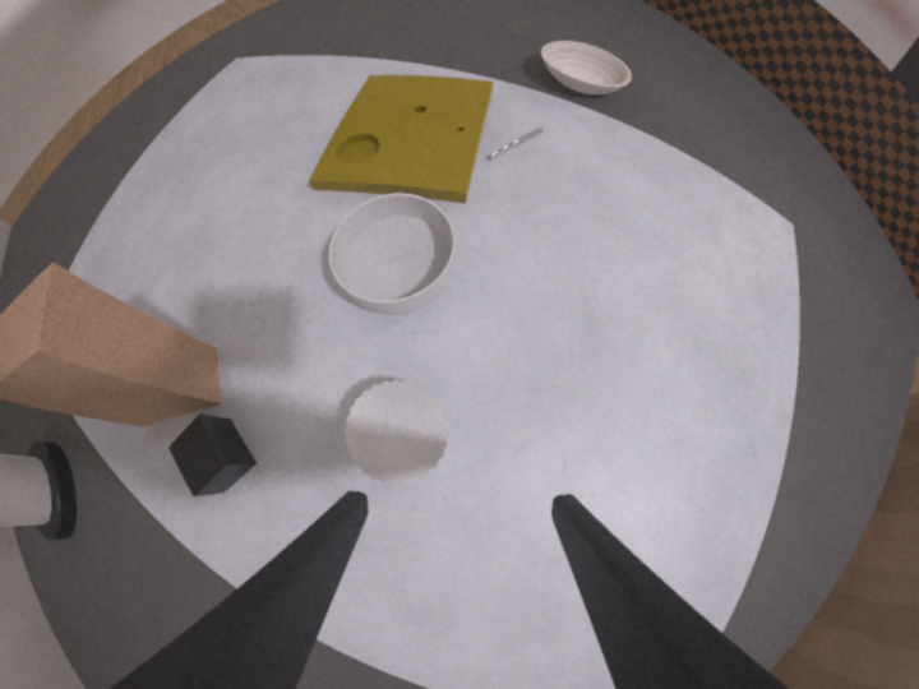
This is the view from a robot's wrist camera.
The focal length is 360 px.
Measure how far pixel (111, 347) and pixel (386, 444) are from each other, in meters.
0.132
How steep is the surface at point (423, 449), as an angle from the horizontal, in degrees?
0
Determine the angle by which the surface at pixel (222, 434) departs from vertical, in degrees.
0
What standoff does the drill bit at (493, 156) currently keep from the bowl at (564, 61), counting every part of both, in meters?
0.061
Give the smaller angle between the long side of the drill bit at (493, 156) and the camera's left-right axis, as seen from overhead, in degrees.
40
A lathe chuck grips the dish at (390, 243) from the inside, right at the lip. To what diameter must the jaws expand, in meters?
0.065
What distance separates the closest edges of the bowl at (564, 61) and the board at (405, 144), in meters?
0.052
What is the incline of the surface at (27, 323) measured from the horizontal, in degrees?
0
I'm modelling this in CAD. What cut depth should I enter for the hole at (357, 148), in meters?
0.007
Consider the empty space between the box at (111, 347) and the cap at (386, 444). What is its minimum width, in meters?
0.088
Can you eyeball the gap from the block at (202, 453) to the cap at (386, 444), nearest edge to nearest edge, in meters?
0.061
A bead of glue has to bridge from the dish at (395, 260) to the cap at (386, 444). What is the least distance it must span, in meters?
0.038
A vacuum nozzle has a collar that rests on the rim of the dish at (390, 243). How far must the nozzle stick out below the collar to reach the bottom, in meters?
0.019
